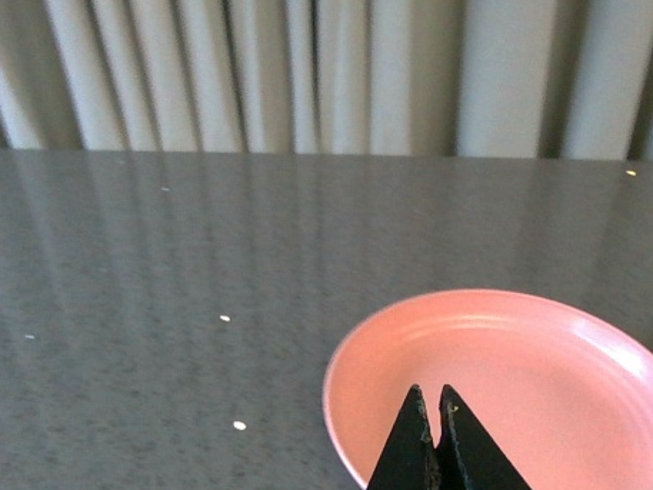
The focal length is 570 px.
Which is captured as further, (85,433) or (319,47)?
(319,47)

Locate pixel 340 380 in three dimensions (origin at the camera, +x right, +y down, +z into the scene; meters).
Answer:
(0.008, 0.075, 0.311)

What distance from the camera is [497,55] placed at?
2.022 feet

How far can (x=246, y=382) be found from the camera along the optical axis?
347 millimetres

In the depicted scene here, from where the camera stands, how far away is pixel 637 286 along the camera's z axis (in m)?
0.432

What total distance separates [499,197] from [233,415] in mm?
383

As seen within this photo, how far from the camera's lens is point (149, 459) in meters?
0.297

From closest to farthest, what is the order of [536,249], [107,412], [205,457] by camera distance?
[205,457] → [107,412] → [536,249]

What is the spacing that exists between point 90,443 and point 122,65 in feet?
1.519

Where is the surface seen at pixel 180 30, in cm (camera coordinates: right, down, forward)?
(-15.4, -22.8, 63.1)

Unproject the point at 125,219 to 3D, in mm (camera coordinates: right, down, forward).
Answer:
(-190, -24, 556)

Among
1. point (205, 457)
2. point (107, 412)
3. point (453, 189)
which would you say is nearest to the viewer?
point (205, 457)

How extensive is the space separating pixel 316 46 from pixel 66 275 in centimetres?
34.9

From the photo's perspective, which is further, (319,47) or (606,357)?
(319,47)

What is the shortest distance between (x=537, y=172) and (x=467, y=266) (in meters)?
0.247

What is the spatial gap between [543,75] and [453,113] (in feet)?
0.360

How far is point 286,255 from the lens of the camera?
0.487 m

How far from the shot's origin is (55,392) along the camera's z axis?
344 mm

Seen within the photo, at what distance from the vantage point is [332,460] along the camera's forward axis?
0.290 m

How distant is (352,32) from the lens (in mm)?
606

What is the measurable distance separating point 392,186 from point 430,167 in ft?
0.244

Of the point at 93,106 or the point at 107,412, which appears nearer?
the point at 107,412

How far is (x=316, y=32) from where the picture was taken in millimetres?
619
